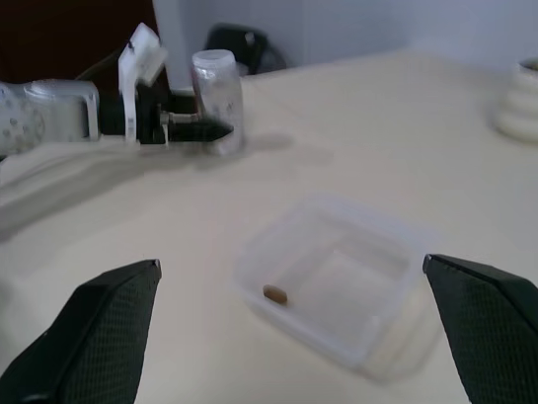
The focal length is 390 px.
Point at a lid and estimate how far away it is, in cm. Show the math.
Pixel: (212, 58)
Opposite edges: (192, 59), (234, 59)
Size in the image = 234 - 192 = 42 px
Real size ≈ 4.6 cm
Distance from the camera = focal length × real size / size in the image = 390 × 4.6 / 42 = 42.7 cm
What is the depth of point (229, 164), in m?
0.462
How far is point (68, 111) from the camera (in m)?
0.374
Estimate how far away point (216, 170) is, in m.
0.450
